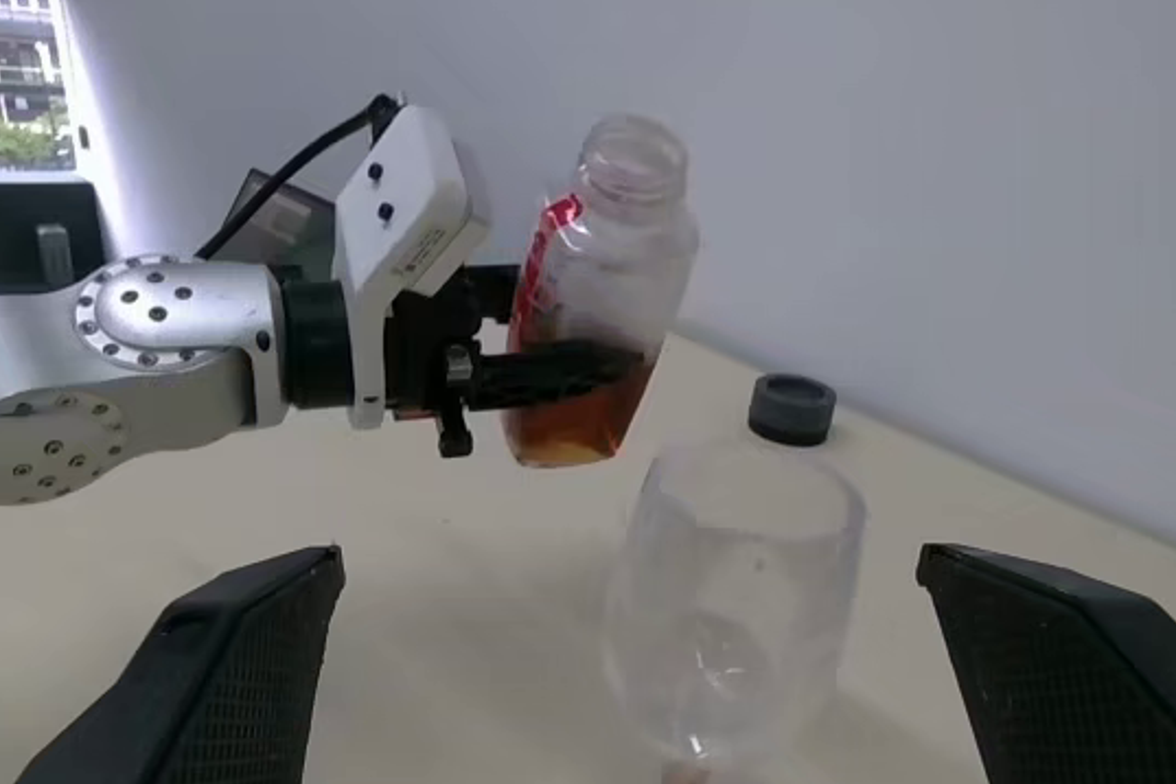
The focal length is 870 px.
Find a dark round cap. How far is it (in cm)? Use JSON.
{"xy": [796, 410], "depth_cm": 62.1}
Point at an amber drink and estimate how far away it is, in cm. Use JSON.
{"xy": [570, 423], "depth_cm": 35.8}
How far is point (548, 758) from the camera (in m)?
0.36
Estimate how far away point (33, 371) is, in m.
0.26
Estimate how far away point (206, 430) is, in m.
0.30
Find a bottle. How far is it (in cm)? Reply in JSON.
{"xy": [603, 274], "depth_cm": 30.6}
